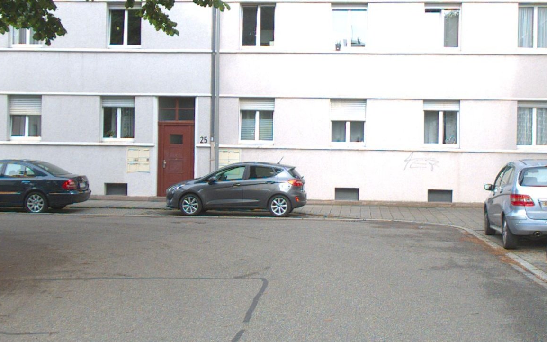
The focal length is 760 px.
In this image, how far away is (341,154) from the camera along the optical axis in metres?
25.1

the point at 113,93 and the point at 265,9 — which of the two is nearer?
the point at 113,93

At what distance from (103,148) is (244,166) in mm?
6645

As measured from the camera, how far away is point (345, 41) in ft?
83.5

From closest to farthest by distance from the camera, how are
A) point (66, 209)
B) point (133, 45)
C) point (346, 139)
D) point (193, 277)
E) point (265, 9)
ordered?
point (193, 277)
point (66, 209)
point (346, 139)
point (265, 9)
point (133, 45)

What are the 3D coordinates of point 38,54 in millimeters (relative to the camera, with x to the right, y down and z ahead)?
(-7940, -3765, 26060)

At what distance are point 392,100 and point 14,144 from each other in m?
12.8

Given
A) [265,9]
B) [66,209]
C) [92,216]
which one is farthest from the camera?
[265,9]

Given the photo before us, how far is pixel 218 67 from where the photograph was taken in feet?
79.1

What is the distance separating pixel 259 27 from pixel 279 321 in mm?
19003

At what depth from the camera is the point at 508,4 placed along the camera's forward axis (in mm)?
24396

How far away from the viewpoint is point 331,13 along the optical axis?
25080mm

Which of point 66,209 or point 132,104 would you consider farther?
point 132,104

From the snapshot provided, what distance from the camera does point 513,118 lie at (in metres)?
24.4

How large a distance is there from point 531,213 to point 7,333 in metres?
9.56

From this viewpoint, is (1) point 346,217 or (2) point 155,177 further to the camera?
(2) point 155,177

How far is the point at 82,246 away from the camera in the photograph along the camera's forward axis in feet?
44.5

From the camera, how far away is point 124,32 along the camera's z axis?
25.8m

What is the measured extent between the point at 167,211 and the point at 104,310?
14634mm

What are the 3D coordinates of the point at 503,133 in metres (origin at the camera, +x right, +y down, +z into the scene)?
(7.42, -1.14, 24.49)

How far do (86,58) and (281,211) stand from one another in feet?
30.3

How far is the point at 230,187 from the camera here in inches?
841

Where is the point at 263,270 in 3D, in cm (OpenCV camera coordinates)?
(-14, 131, 1055)
